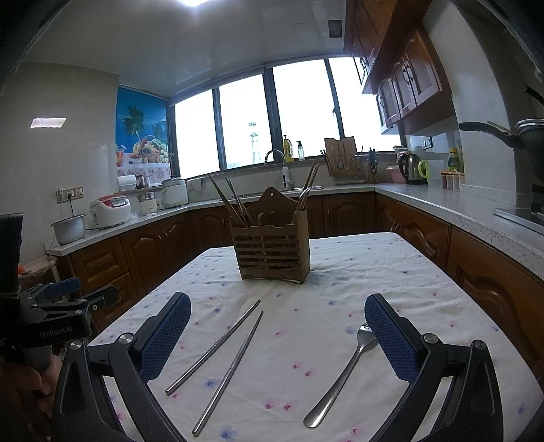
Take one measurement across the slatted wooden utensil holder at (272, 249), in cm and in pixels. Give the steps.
Real size ≈ 19.2 cm
Edges: (267, 188), (272, 278)
Apparent size = √((272 − 267)² + (278 − 188)²) = 90 px
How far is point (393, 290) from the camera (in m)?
0.307
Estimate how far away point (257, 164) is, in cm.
201.0
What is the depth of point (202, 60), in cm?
149.2
